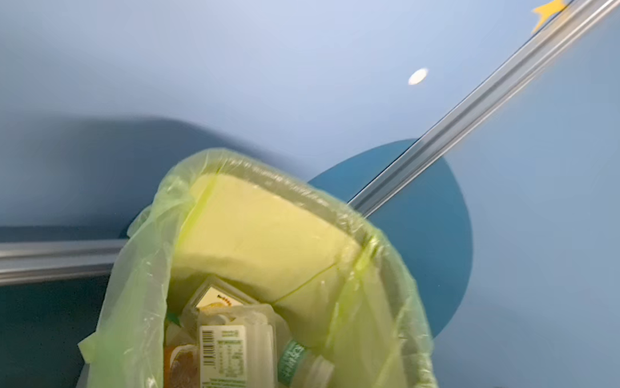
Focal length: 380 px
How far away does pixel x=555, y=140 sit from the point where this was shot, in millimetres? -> roughly 539 millimetres
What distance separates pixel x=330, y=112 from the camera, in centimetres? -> roughly 46.2 centimetres
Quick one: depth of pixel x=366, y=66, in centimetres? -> roughly 42.2 centimetres
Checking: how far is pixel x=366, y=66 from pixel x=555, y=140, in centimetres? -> roughly 30.3 centimetres
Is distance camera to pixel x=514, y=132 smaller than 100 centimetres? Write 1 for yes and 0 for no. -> 1
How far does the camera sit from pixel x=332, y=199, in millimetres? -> roughly 372 millimetres
